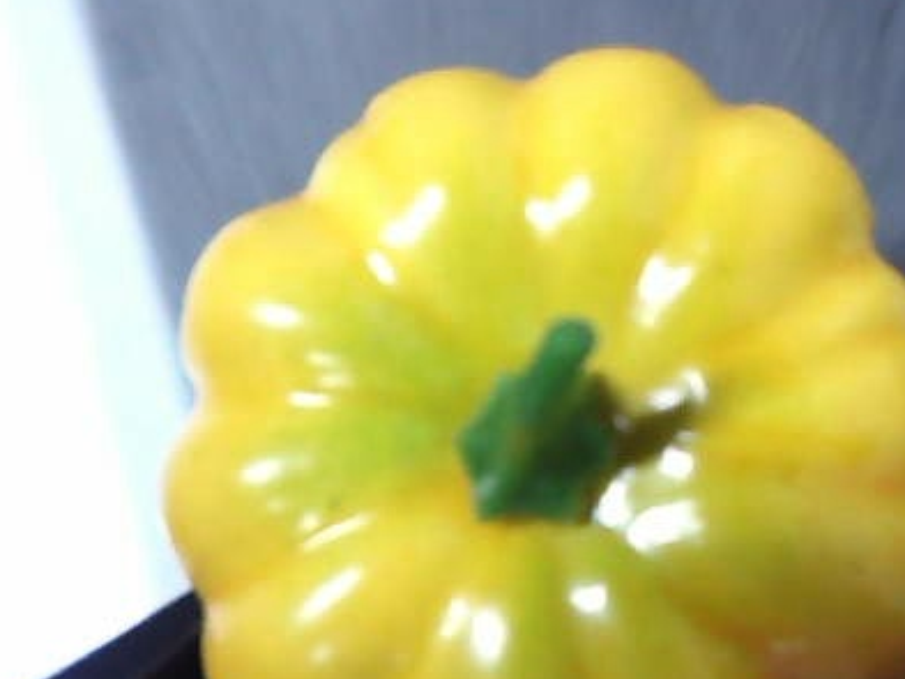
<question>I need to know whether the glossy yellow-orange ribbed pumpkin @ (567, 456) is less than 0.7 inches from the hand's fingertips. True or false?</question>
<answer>false</answer>
